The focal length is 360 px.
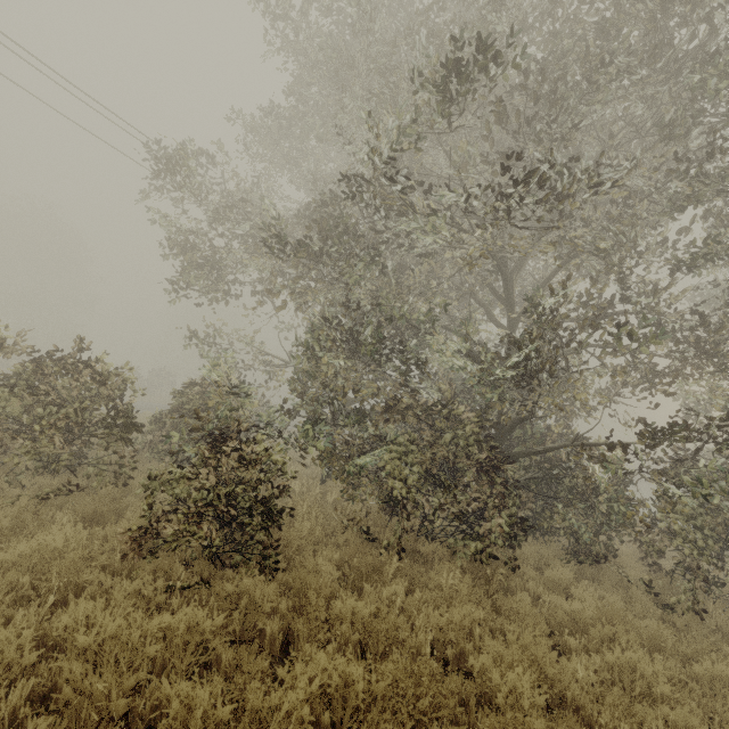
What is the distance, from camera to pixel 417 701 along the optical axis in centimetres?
353

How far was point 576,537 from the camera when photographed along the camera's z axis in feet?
30.5

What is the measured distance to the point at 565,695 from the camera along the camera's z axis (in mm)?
4238

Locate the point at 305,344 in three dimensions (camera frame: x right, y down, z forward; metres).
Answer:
(-1.12, -0.38, 6.94)

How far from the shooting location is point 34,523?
211 inches

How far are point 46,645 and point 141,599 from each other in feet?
2.80

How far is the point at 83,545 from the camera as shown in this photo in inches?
196

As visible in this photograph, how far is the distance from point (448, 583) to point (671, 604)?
16.5ft

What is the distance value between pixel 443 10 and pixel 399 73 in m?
1.78

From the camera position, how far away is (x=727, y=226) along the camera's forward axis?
6512mm

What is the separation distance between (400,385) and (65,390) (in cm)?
672

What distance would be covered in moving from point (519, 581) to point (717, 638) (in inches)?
126

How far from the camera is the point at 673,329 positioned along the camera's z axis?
6.72 m

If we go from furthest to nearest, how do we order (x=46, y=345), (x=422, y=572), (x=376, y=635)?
(x=46, y=345) → (x=422, y=572) → (x=376, y=635)

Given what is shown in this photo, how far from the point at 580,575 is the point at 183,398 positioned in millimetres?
10851

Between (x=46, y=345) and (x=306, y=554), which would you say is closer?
(x=306, y=554)

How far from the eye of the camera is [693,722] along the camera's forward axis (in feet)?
12.8

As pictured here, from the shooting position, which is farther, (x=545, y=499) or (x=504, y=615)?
(x=545, y=499)

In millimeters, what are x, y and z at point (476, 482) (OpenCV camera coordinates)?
(2357, 2476, 7656)

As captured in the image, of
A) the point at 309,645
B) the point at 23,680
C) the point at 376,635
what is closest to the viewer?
the point at 23,680

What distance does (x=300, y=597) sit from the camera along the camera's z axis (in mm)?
4887

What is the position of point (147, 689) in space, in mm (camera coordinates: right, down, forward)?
(-1905, 2854, 3199)

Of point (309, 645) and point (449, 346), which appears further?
point (449, 346)
